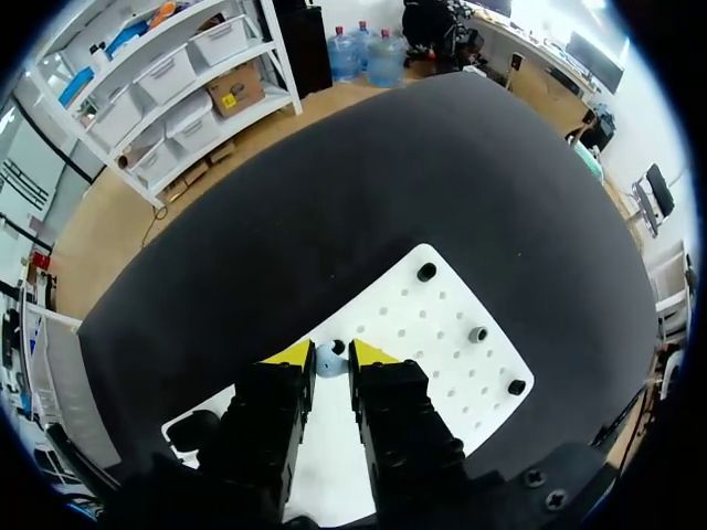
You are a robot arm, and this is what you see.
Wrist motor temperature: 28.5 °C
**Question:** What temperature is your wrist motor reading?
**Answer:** 28.5 °C

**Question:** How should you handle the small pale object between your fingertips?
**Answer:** Grip it gently and keep it steady so it doesn't slip out.

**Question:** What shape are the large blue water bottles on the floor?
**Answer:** Roughly cylindrical with narrow necks.

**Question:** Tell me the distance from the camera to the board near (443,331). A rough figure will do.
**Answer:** It's 14 cm away.

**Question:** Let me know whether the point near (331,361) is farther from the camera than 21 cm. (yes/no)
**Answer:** no

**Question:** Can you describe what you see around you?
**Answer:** I'm looking down at a dark table with a white perforated board on it, and my two yellow-tipped fingers are over the board with a small pale object between them. Beyond the table there is a white shelving unit with storage bins and a cardboard box, and large blue water bottles stand on the floor. Desks with monitors and some chairs are off to the right.

